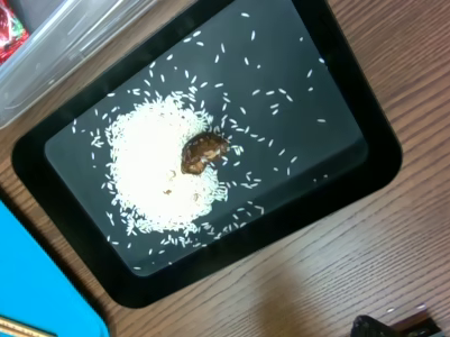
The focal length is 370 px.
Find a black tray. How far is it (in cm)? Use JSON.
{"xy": [348, 162], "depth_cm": 30.5}
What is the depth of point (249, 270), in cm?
35.5
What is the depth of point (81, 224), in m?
0.35
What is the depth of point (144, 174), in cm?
33.4
